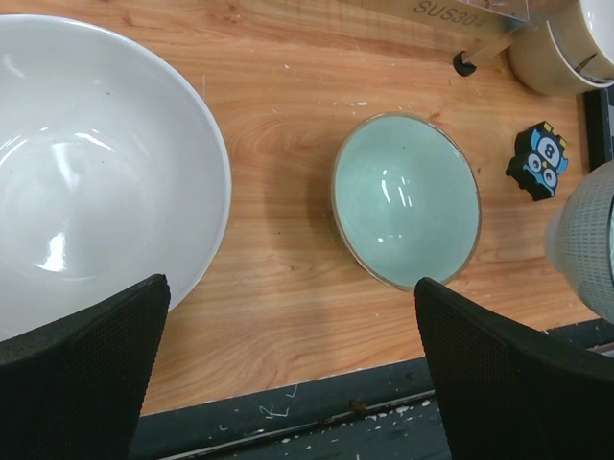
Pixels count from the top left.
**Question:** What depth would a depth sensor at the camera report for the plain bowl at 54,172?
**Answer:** 24 centimetres

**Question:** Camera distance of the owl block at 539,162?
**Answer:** 39 centimetres

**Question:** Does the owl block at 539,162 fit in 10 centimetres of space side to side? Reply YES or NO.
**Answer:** YES

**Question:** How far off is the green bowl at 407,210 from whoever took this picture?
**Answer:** 29 centimetres

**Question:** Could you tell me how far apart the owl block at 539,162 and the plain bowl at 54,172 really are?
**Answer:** 41 centimetres

